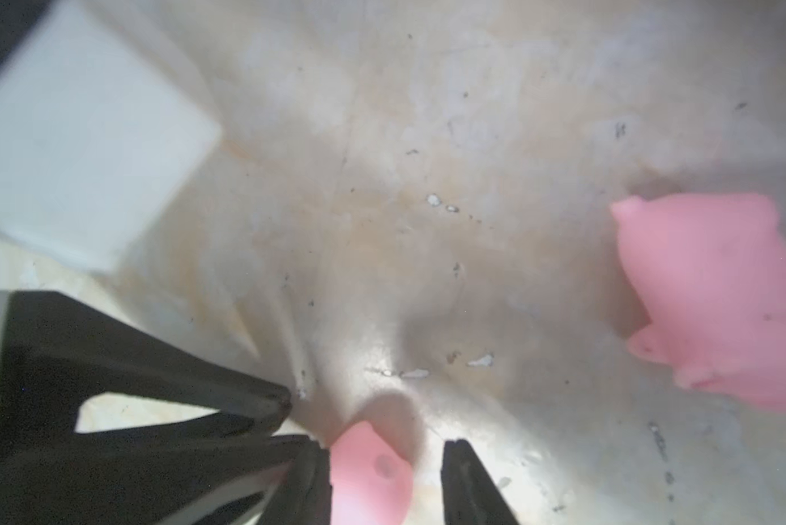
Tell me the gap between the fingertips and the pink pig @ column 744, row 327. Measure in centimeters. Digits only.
7.5
